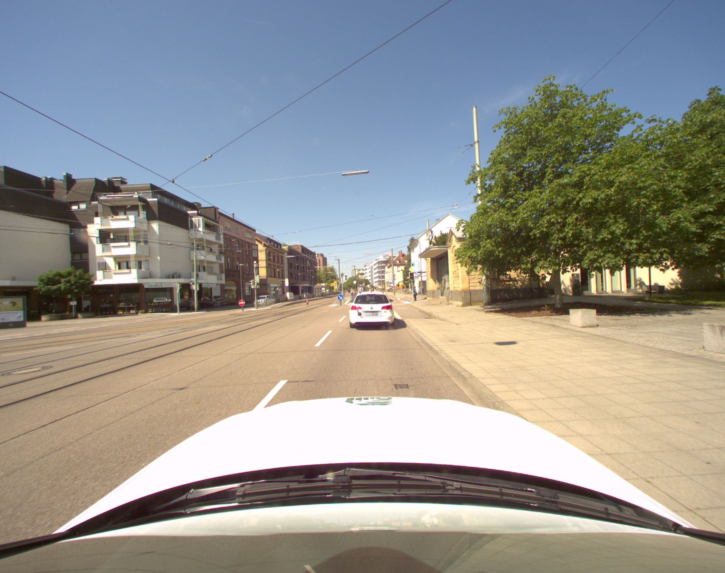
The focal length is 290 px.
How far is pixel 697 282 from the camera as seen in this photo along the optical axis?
19.4 metres

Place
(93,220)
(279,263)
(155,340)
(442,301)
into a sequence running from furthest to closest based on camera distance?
(279,263)
(93,220)
(442,301)
(155,340)

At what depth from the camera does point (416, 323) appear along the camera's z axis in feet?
38.3

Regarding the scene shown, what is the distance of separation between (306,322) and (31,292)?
36.9m

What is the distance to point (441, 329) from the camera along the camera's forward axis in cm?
982

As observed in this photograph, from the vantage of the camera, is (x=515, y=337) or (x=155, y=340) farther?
(x=155, y=340)

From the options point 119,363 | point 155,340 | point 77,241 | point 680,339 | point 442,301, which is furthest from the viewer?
point 77,241

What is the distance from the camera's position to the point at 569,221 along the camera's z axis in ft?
36.7

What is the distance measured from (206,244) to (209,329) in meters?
31.7

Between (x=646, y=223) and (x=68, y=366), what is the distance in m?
16.8

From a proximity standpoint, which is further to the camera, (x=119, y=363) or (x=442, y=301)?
(x=442, y=301)

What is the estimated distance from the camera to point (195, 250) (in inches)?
1297

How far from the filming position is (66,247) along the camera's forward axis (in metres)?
31.5

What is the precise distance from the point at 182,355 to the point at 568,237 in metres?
13.6

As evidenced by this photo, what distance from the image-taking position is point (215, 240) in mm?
39764

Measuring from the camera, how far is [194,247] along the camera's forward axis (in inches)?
1494

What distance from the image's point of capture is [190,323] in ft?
56.2

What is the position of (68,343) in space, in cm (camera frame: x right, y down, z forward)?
(-1145, 221, 1125)

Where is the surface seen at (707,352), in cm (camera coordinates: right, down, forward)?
(620, 117, 505)

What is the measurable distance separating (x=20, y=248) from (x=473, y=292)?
41.0 metres

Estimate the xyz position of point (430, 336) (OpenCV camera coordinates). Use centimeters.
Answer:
(203, 147, 843)

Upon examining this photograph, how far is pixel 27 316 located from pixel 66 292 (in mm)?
4991

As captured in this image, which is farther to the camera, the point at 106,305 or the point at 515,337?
the point at 106,305
